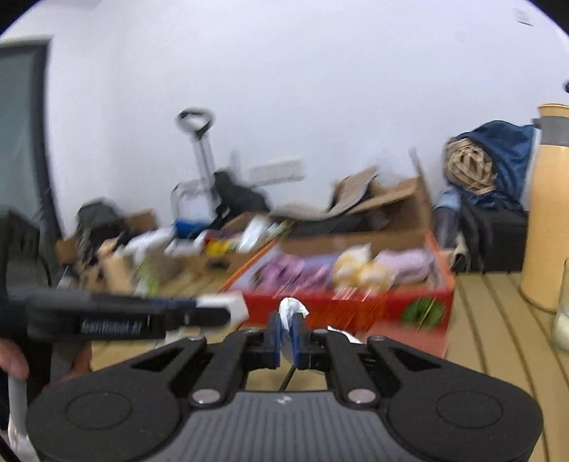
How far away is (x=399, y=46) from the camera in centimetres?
69.9

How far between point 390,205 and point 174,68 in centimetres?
129.3

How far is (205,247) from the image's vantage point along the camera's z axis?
0.65 m

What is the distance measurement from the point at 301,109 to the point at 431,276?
86.6 cm

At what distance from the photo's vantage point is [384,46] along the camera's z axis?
2.367 feet

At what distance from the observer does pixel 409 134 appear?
2.751ft

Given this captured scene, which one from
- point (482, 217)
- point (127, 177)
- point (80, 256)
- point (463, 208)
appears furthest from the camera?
point (127, 177)

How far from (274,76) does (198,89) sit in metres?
0.41

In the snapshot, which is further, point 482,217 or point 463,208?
point 463,208

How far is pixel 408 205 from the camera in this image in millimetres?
597

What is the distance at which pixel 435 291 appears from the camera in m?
0.28

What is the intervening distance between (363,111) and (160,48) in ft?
3.92

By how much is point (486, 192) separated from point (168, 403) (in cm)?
92.4

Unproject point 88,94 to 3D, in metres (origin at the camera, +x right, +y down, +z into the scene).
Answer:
(-1.448, -1.192, 1.248)

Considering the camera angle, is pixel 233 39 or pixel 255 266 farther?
pixel 233 39

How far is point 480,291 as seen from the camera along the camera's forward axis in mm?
355

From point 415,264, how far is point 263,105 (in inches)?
37.11

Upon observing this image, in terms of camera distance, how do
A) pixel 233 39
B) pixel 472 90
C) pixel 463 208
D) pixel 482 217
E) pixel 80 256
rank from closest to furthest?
pixel 482 217 < pixel 463 208 < pixel 472 90 < pixel 233 39 < pixel 80 256

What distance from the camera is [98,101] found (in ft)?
4.28

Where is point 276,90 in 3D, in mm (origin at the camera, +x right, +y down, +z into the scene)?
(-38, -703, 956)

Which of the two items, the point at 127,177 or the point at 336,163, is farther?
the point at 127,177

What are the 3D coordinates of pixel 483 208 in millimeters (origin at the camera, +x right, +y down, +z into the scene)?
(608, -151, 638)

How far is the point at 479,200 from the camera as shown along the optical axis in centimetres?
66.0
